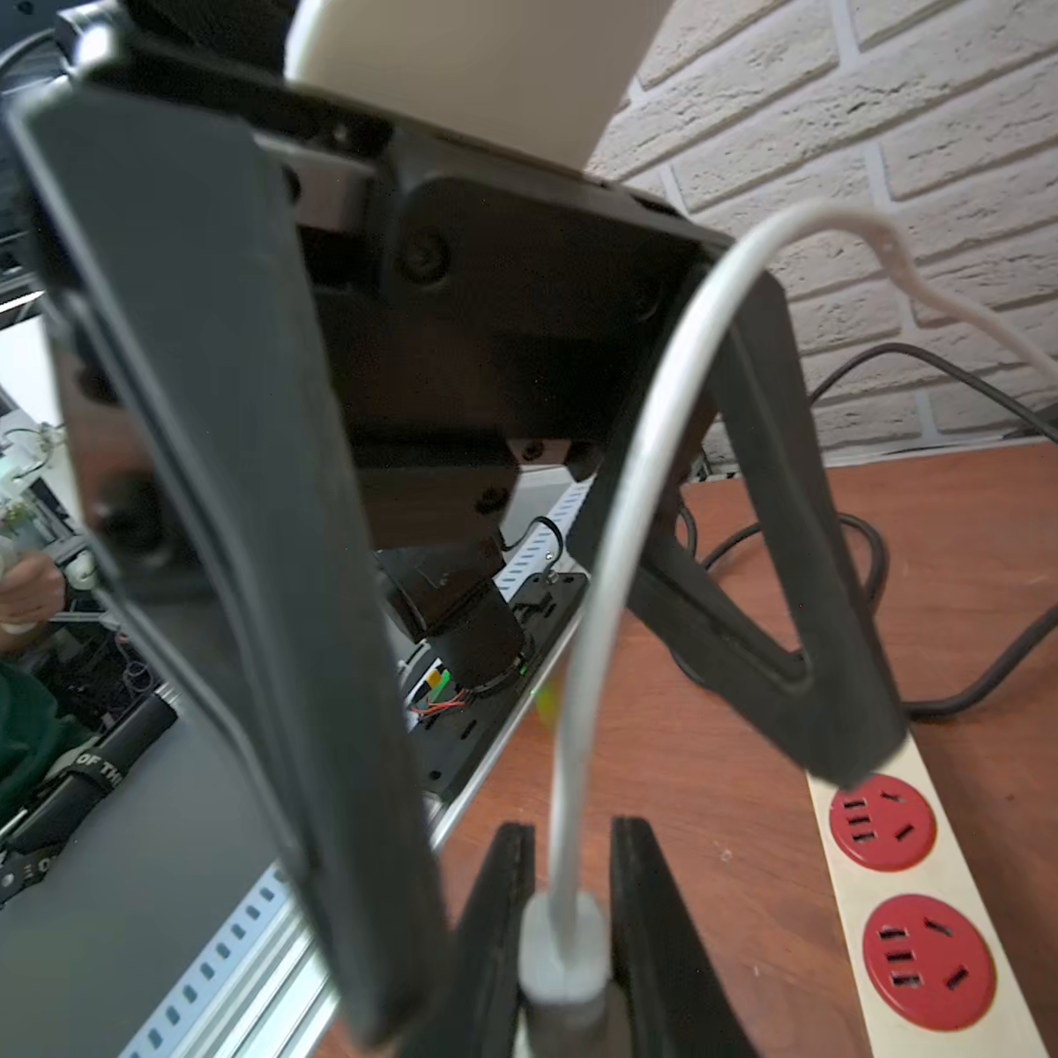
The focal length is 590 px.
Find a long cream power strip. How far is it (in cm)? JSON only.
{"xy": [902, 949], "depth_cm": 19.6}
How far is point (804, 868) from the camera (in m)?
0.251
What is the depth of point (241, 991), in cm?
34.4
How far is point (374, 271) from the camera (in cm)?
8.9
